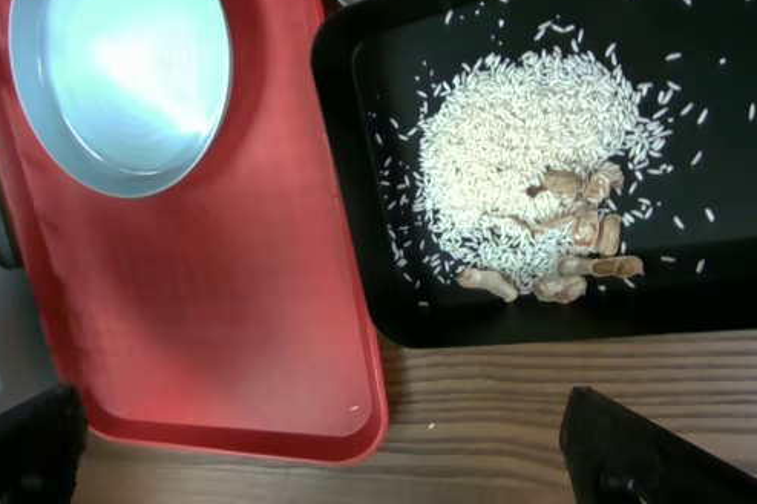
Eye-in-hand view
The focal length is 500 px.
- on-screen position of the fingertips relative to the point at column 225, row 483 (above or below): above
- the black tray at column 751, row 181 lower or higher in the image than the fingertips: higher
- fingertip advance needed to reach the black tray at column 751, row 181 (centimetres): 15
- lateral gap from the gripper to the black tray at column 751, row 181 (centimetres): right by 20
